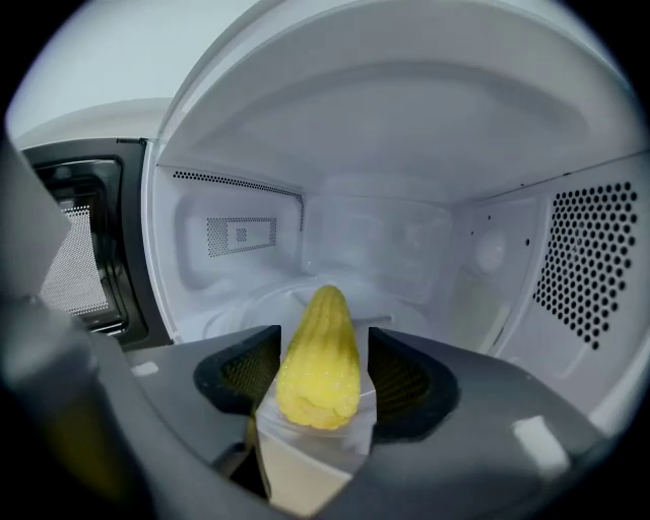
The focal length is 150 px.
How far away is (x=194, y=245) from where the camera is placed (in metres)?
0.157

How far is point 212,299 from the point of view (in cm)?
18.3

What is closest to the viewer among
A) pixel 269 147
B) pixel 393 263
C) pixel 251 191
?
pixel 269 147

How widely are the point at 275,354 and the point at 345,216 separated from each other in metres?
0.264

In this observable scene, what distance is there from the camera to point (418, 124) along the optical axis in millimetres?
82

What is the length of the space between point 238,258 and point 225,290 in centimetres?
5.8

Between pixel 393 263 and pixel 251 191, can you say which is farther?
pixel 393 263

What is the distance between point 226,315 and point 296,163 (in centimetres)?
21.6

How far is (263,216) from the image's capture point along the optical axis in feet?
0.878

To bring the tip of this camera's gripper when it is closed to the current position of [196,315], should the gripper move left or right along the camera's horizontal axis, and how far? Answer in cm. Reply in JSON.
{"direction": "left", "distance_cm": 16.0}

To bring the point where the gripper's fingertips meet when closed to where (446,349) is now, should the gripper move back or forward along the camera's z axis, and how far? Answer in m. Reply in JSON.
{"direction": "back", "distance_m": 0.053}

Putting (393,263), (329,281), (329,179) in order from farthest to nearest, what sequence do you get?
1. (329,281)
2. (393,263)
3. (329,179)

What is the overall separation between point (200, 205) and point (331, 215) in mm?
229

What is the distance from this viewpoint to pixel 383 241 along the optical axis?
10.75 inches

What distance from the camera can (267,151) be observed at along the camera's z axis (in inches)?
5.51

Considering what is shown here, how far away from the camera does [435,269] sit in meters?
0.226

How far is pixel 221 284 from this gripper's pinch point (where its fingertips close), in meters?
0.175

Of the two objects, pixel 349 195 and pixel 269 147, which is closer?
pixel 269 147

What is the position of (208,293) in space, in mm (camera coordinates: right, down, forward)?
(-161, 52, 178)

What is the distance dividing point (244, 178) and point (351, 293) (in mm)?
252

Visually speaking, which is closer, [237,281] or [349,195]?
[237,281]

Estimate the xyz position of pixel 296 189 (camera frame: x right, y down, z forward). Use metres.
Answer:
(-0.054, -0.121, 0.265)

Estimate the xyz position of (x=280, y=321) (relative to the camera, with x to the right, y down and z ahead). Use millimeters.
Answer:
(-59, 86, 187)

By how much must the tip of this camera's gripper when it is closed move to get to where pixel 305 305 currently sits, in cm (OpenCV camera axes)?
(-2.5, 2.4, 12.3)

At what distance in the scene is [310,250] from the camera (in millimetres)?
352

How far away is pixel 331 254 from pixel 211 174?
10.11 inches

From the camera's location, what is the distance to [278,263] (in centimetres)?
31.7
